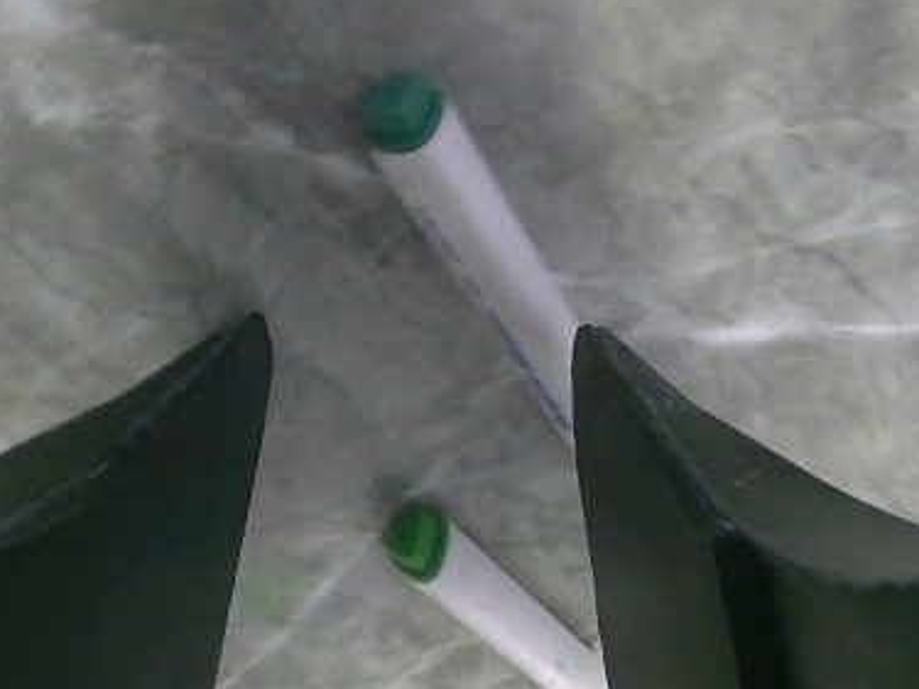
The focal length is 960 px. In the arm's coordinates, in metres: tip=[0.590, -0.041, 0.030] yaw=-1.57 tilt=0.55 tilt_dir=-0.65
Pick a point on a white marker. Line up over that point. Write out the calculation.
White marker: at (437, 555)
Where the gripper would land: (399, 309)
Error right in the image ~ 0.004 m
Error up in the image ~ -0.050 m
Image right, in the arm's axes = (cos(yaw), sin(yaw)) = (cos(-1.57), sin(-1.57)) = (0.001, -1.000)
Image up, in the arm's axes = (-sin(yaw), cos(yaw)) = (1.000, 0.001)
Move = error right * image right + error up * image up = 0.004 * (0.001, -1.000) + (-0.050) * (1.000, 0.001) = (-0.050, -0.004) m
Target = tip + move = (0.590, -0.041) + (-0.050, -0.004) = (0.540, -0.045) m
Length of the move = sqrt((-0.050)**2 + (-0.004)**2) = 0.050 m
Already lined up (within 0.02 m)? 0.050 >= 0.02, so no
